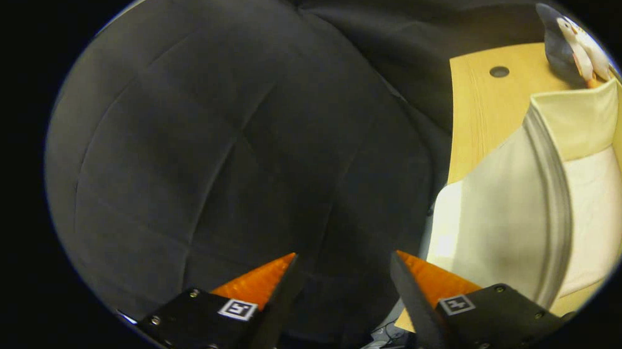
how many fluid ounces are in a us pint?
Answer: 16 fluid ounces
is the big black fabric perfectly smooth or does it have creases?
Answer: it has visible creases running across it.
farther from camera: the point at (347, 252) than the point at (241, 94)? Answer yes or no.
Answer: yes
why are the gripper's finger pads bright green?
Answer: they aren't green, they're orange
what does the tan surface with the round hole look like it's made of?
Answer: it looks like light-coloured wood or a wood-effect board.
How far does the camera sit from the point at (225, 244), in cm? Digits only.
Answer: 51.5
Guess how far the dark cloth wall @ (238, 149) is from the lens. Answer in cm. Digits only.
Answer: 54.6
